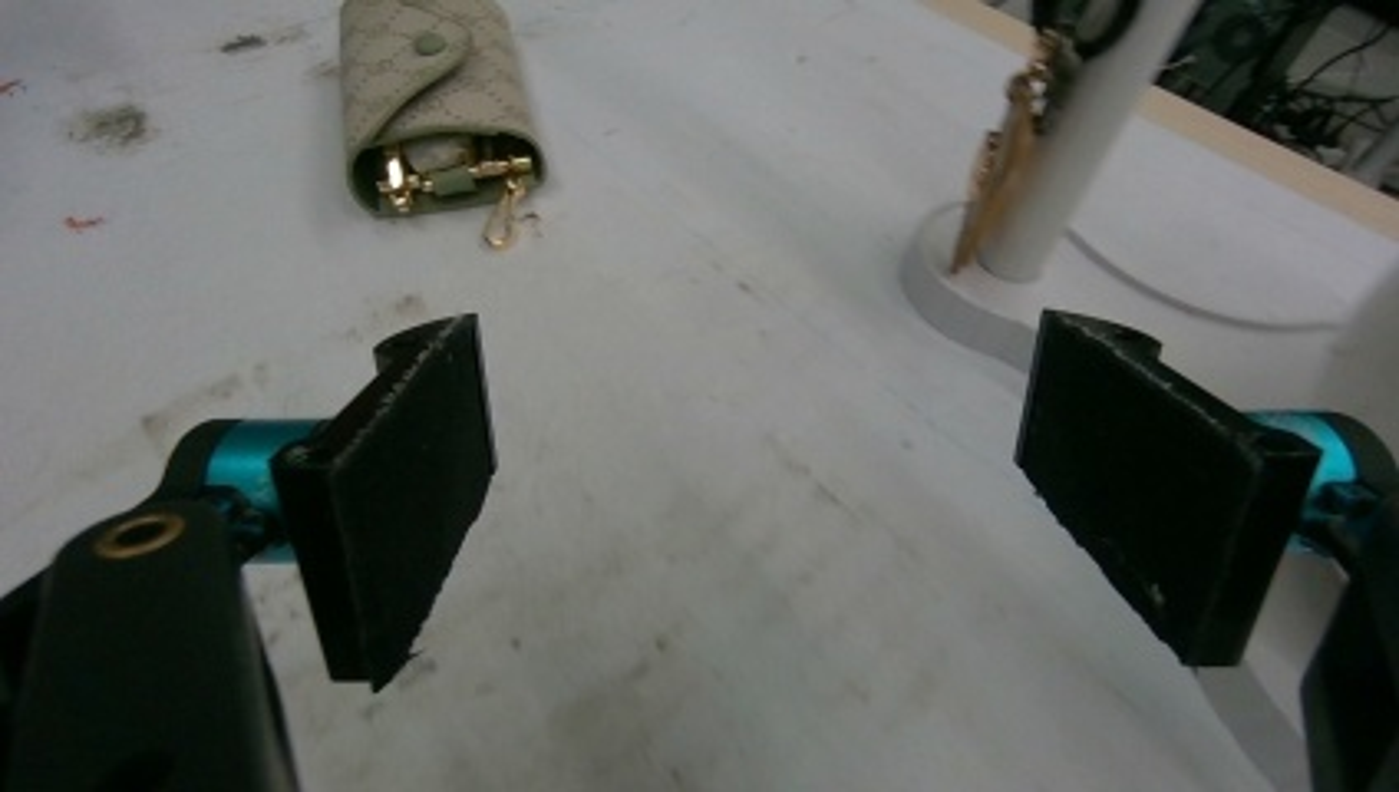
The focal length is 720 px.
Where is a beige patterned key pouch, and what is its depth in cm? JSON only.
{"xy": [440, 127], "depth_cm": 21.8}
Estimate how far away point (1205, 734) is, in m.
0.147
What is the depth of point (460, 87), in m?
0.231
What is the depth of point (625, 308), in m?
0.212
